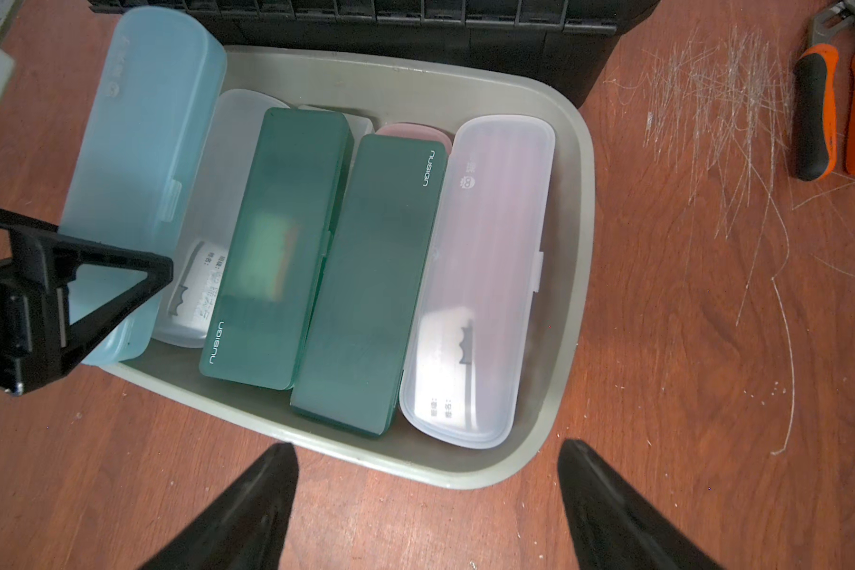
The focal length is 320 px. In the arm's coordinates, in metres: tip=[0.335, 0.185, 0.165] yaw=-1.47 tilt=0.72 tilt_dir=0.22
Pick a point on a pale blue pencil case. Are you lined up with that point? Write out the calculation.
Pale blue pencil case: at (137, 148)
Going straight down, the gripper lands at: (453, 414)
Error right in the image ≈ -0.192 m
Error up in the image ≈ 0.147 m
Image right, in the arm's axes = (cos(yaw), sin(yaw)) = (cos(-1.47), sin(-1.47)) = (0.101, -0.995)
Image up, in the arm's axes = (-sin(yaw), cos(yaw)) = (0.995, 0.101)
Move = error right × image right + error up × image up = -0.192 × (0.101, -0.995) + 0.147 × (0.995, 0.101) = (0.127, 0.206) m
New position = tip + move = (0.335, 0.185) + (0.127, 0.206) = (0.462, 0.391) m
Distance to move = √(0.127² + 0.206²) = 0.242 m
Lined up (within 0.02 m)? 0.242 ≥ 0.02, so no
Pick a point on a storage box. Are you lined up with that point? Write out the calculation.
Storage box: at (583, 222)
Going straight down, the gripper lands at: (453, 414)
Error right in the image ≈ 0.083 m
Error up in the image ≈ 0.110 m
Image right, in the arm's axes = (cos(yaw), sin(yaw)) = (cos(-1.47), sin(-1.47)) = (0.101, -0.995)
Image up, in the arm's axes = (-sin(yaw), cos(yaw)) = (0.995, 0.101)
Move = error right × image right + error up × image up = 0.083 × (0.101, -0.995) + 0.110 × (0.995, 0.101) = (0.118, -0.071) m
New position = tip + move = (0.335, 0.185) + (0.118, -0.071) = (0.453, 0.114) m
Distance to move = √(0.118² + (-0.071)²) = 0.138 m
Lined up (within 0.02 m)? 0.138 ≥ 0.02, so no
